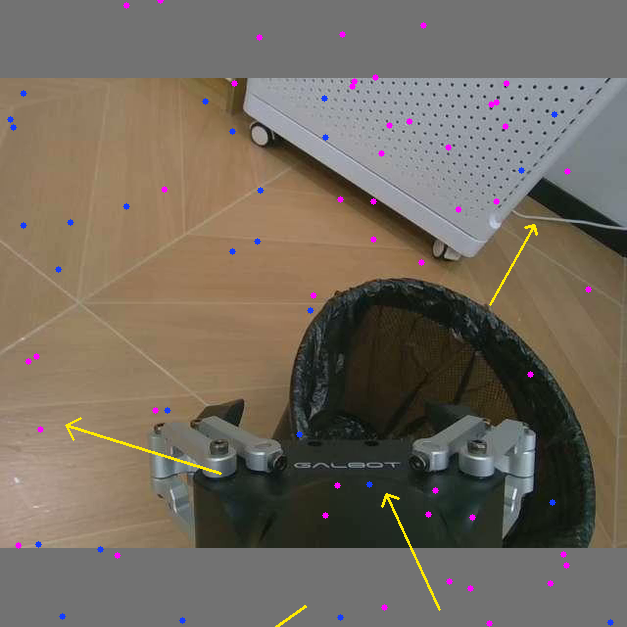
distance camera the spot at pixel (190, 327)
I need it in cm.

About 54.2 cm.

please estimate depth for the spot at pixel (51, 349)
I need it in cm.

About 46.7 cm.

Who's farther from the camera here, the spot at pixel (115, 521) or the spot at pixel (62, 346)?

The spot at pixel (62, 346).

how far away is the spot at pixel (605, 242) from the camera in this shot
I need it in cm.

About 103.8 cm.

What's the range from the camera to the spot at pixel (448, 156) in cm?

About 63.4 cm.

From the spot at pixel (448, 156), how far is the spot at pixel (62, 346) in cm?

About 63.5 cm.

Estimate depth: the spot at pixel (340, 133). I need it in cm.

About 70.9 cm.

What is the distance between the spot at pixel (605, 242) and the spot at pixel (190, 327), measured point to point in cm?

About 110.3 cm.

